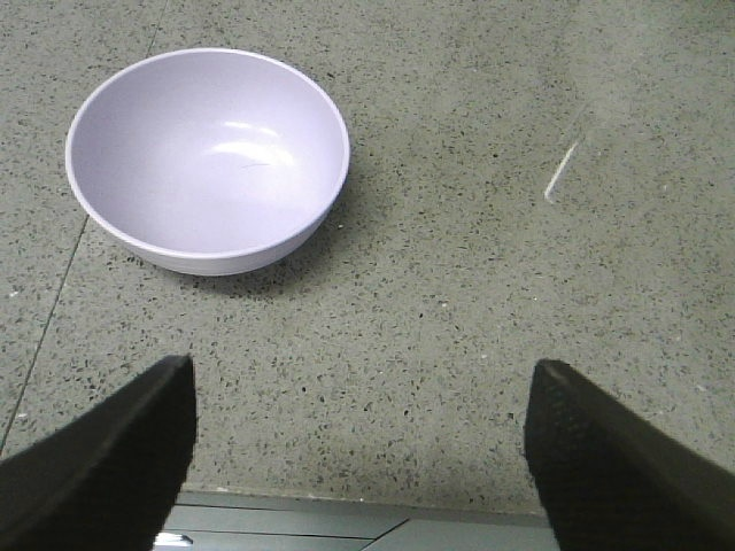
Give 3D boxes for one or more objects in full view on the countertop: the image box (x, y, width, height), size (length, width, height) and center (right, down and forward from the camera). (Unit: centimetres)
white bowl: [65, 48, 284, 228]; [12.9, 12.8, 5.8]; [-7.8, -5.0, 30.0] cm

